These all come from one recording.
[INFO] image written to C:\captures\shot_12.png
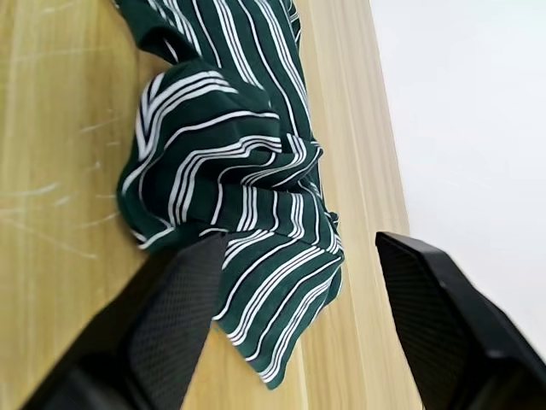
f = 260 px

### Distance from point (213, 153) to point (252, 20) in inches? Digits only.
5.1

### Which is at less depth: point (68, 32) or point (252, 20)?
point (68, 32)

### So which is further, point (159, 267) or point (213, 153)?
point (213, 153)

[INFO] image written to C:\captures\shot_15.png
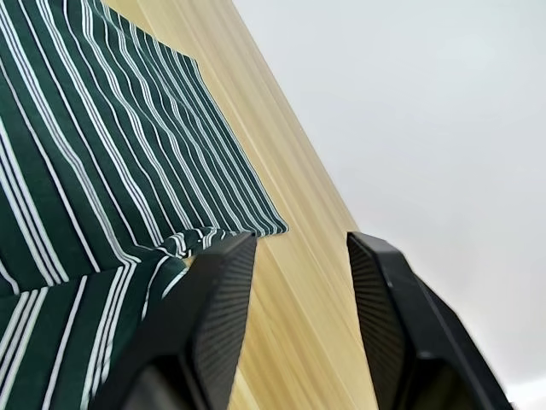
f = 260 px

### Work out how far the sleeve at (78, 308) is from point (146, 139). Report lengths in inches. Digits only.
6.2

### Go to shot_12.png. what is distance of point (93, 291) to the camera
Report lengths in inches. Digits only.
4.1

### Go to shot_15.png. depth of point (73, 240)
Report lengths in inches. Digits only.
5.6

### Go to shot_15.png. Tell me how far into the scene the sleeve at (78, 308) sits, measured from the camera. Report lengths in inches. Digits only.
5.1

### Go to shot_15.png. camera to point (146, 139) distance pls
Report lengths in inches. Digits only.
9.2

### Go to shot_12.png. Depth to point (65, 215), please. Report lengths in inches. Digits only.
4.0

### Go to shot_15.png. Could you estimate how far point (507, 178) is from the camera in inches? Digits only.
24.3

